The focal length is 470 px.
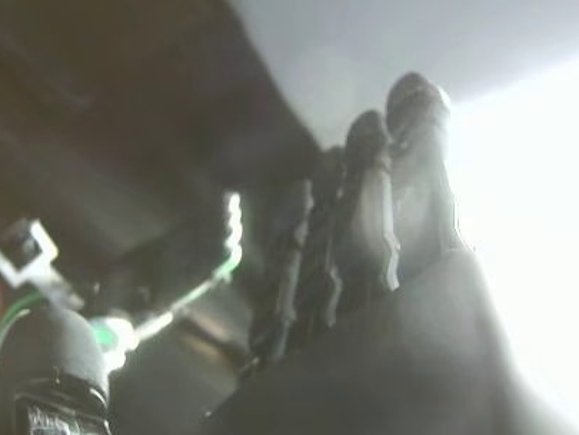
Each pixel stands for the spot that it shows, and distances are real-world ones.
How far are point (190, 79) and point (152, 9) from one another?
87 mm

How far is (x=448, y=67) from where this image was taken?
362 mm

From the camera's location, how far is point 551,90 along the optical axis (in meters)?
0.32

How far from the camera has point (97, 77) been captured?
0.56m

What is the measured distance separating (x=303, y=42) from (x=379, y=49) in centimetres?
9.0

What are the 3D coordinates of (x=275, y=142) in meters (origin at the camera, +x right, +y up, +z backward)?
(-0.018, 0.094, -0.604)

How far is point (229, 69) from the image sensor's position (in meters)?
0.57

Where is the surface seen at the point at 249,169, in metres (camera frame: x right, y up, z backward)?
(-0.053, 0.062, -0.630)

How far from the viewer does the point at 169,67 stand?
57.5 centimetres

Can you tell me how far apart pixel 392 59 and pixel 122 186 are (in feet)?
1.30

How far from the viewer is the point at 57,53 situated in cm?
52.9

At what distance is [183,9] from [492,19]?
33.7 cm

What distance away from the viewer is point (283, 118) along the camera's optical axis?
575 mm

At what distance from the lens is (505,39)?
12.57 inches

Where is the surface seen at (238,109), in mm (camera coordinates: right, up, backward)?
(-63, 132, -598)

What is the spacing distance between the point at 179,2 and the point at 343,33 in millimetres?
206

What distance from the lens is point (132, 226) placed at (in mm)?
657
